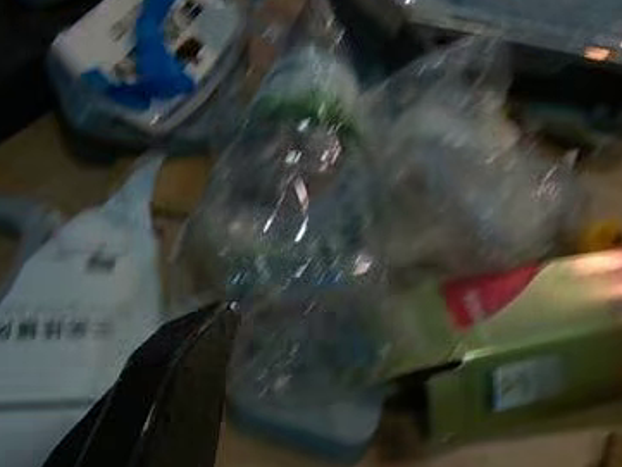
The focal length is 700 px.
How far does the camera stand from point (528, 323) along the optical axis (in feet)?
0.756

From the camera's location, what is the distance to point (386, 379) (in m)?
0.222

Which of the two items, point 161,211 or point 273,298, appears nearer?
point 273,298

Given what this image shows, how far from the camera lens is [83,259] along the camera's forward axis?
22.3 cm

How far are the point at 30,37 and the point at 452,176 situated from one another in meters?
0.187

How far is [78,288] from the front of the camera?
0.220 metres

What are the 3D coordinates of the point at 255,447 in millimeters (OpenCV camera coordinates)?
(-17, 67, 224)

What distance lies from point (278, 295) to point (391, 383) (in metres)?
0.050

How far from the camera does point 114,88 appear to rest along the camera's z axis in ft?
0.909

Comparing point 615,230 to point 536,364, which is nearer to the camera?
point 536,364

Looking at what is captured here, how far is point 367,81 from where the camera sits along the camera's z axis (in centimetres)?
30.4

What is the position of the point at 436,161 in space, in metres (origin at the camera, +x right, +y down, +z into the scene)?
(0.042, -0.024, 0.227)

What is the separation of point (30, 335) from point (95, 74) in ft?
0.366

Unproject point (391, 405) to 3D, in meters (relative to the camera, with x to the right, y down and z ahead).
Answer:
(0.028, 0.059, 0.238)

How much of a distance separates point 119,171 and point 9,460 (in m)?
0.133

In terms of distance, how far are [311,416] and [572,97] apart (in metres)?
0.238

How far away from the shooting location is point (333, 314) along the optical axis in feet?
0.693

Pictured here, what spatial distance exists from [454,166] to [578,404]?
96 millimetres

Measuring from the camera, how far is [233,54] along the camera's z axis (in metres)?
0.306

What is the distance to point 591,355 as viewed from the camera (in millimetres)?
231
